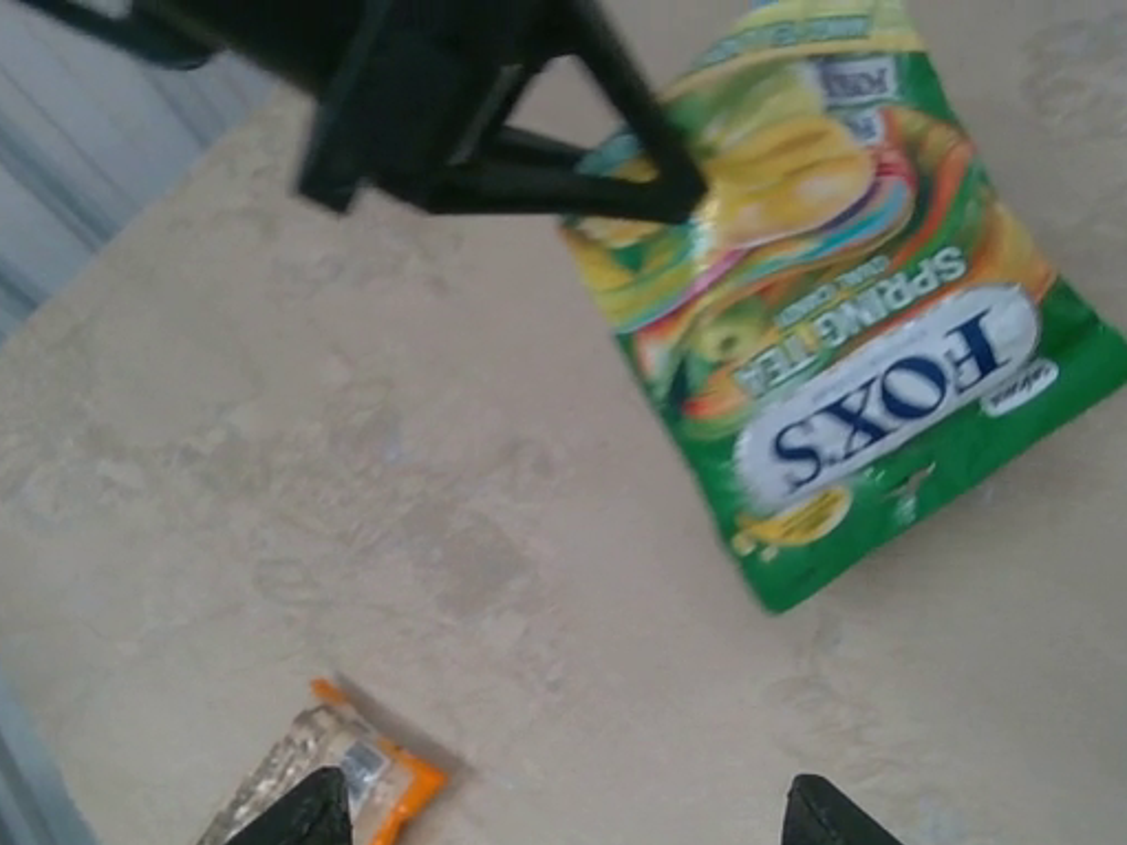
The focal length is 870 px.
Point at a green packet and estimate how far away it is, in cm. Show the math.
Pixel: (854, 336)
Edges: (684, 78), (959, 495)
Size in pixels = sqrt((959 - 684)^2 + (495 - 78)^2) = 500 px
Real size: about 14.9 cm
Depth = focal length * real size / size in pixels = 870 * 14.9 / 500 = 25.9 cm
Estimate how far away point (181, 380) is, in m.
0.501
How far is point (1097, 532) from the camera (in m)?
0.296
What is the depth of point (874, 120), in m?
0.240
